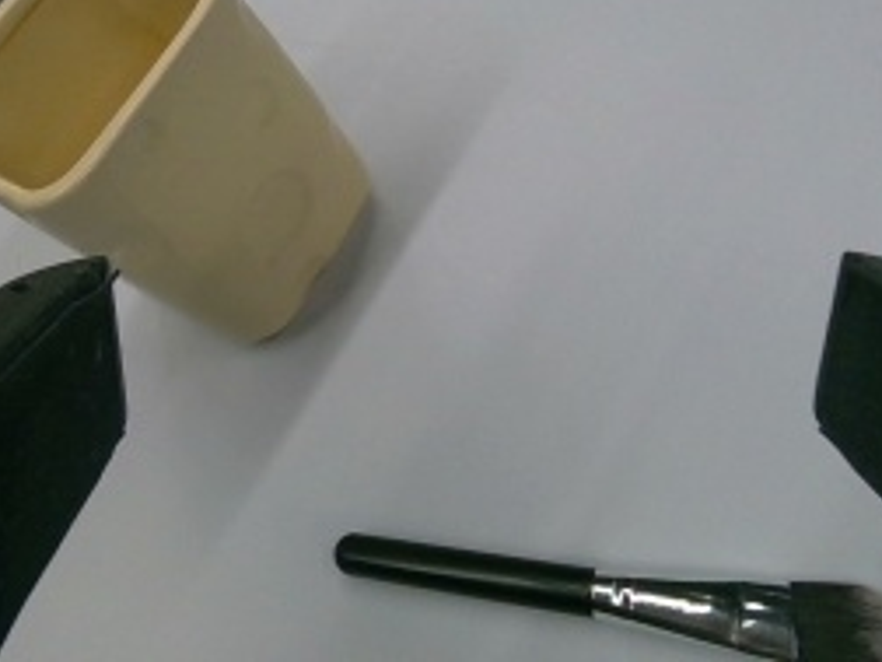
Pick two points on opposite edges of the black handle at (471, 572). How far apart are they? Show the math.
Physical span ≈ 7.0 cm
Endpoints: (336, 550), (588, 592)
Apparent span = √((588 - 336)² + (592 - 550)²) = 255 px
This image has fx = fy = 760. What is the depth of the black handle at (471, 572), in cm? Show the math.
Distance from the camera = focal length · physical span / apparent span = 760 · 7.0 / 255 = 20.9 cm
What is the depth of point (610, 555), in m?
0.200
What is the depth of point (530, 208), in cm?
25.5
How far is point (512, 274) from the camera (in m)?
0.246
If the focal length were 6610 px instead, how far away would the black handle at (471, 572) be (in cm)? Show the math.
Distance from the camera = focal length · physical span / apparent span = 6610 · 7.0 / 255 = 181.5 cm
